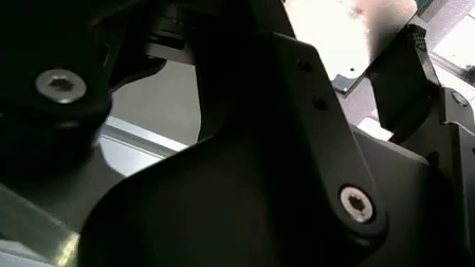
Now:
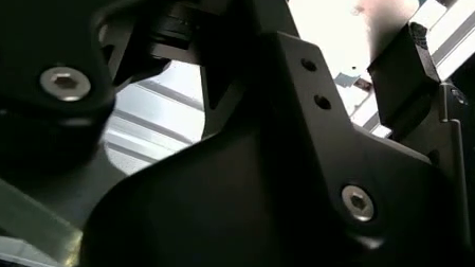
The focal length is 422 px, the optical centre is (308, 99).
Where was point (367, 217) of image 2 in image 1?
on the gripper
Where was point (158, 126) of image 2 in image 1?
hidden
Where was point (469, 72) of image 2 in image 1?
hidden
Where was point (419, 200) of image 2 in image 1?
on the gripper
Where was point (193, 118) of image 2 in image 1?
hidden
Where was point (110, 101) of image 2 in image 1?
on the gripper
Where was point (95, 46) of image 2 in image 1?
on the gripper
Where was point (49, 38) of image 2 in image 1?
on the gripper
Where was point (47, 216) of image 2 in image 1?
on the gripper
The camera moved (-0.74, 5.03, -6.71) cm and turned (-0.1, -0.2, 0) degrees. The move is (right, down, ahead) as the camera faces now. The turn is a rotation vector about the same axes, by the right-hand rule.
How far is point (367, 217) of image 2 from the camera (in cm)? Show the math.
Match in image 1: it moves with the camera, so can't triangulate
Depth: about 6.8 cm
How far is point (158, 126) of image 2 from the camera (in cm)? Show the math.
Match in image 1: hidden, so can't triangulate
Depth: about 32.8 cm
